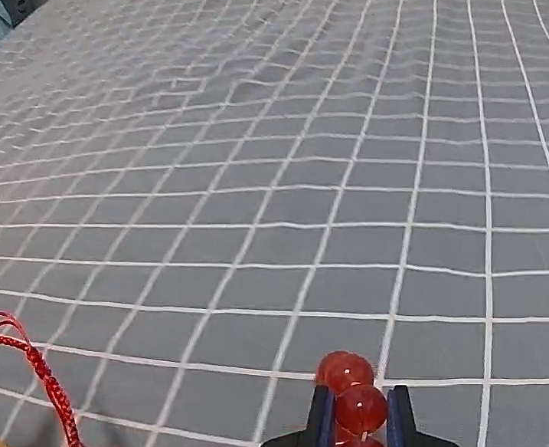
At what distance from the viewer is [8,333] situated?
0.28m

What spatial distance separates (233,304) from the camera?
0.863 ft

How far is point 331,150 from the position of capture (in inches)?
14.58

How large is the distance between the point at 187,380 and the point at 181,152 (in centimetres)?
23.7

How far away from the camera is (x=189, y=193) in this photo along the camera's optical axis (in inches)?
14.22

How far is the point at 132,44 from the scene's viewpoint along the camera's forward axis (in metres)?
0.72

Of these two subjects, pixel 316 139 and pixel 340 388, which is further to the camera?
pixel 316 139

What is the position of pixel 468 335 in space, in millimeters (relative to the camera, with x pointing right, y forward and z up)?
(94, 212, -54)

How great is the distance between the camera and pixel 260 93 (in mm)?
475

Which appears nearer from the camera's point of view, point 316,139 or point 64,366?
point 64,366

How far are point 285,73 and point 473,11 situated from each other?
0.973ft

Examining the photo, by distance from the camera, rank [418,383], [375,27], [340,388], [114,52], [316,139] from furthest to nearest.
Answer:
1. [114,52]
2. [375,27]
3. [316,139]
4. [418,383]
5. [340,388]

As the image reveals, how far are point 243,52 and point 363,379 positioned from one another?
0.53m

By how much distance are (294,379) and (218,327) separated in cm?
5.6

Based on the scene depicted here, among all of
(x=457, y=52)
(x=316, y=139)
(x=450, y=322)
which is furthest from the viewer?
(x=457, y=52)

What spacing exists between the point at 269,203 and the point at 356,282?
0.328 ft

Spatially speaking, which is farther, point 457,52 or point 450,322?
point 457,52

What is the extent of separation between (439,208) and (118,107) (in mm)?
406

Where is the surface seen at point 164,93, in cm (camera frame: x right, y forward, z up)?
(-13.4, 53.7, 15.5)

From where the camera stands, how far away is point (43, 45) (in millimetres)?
867

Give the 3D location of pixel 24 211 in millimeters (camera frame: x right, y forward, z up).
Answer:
(-240, 405, 18)

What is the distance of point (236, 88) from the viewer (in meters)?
0.50

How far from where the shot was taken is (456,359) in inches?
8.01
